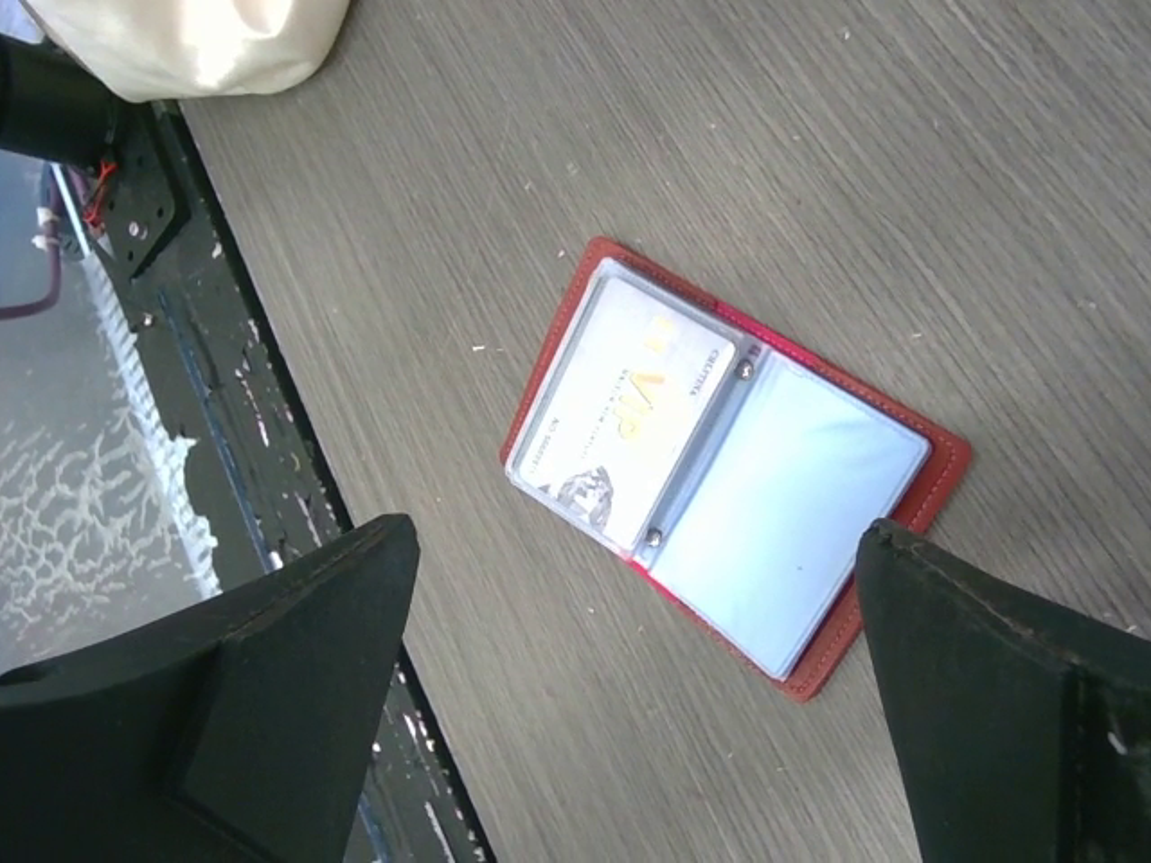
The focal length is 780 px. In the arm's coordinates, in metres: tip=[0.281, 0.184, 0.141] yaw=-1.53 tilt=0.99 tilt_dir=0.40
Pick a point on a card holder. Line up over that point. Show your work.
Card holder: pixel (810, 457)
Going straight down, the gripper lands at: (812, 504)
Gap right in the image ≈ 0.000 m
Gap up in the image ≈ 0.015 m
Image right, in the arm's axes = (cos(yaw), sin(yaw)) = (cos(-1.53), sin(-1.53)) = (0.041, -0.999)
Image up, in the arm's axes = (-sin(yaw), cos(yaw)) = (0.999, 0.041)
Move = gap right × image right + gap up × image up = 0.000 × (0.041, -0.999) + 0.015 × (0.999, 0.041) = (0.015, 0.001) m
Target = tip + move = (0.281, 0.184) + (0.015, 0.001) = (0.296, 0.185) m
Distance to move = √(0.015² + 0.001²) = 0.015 m
Lined up to begin with (within 0.02 m)? 0.015 < 0.02, so yes
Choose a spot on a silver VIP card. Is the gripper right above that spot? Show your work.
Silver VIP card: pixel (635, 376)
Going straight down, the gripper lands at: (812, 504)
Gap right in the image ≈ -0.061 m
Gap up in the image ≈ 0.045 m
Image right, in the arm's axes = (cos(yaw), sin(yaw)) = (cos(-1.53), sin(-1.53)) = (0.041, -0.999)
Image up, in the arm's axes = (-sin(yaw), cos(yaw)) = (0.999, 0.041)
Move = gap right × image right + gap up × image up = -0.061 × (0.041, -0.999) + 0.045 × (0.999, 0.041) = (0.042, 0.063) m
Target = tip + move = (0.281, 0.184) + (0.042, 0.063) = (0.323, 0.247) m
Distance to move = √(0.042² + 0.063²) = 0.076 m
Lined up (within 0.02 m)? 0.076 ≥ 0.02, so no
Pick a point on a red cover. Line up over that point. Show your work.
Red cover: pixel (948, 459)
Going straight down, the gripper lands at: (812, 504)
Gap right in the image ≈ 0.042 m
Gap up in the image ≈ 0.014 m
Image right, in the arm's axes = (cos(yaw), sin(yaw)) = (cos(-1.53), sin(-1.53)) = (0.041, -0.999)
Image up, in the arm's axes = (-sin(yaw), cos(yaw)) = (0.999, 0.041)
Move = gap right × image right + gap up × image up = 0.042 × (0.041, -0.999) + 0.014 × (0.999, 0.041) = (0.016, -0.041) m
Target = tip + move = (0.281, 0.184) + (0.016, -0.041) = (0.297, 0.143) m
Distance to move = √(0.016² + (-0.041)²) = 0.044 m
Lined up to begin with (within 0.02 m)? 0.044 ≥ 0.02, so no
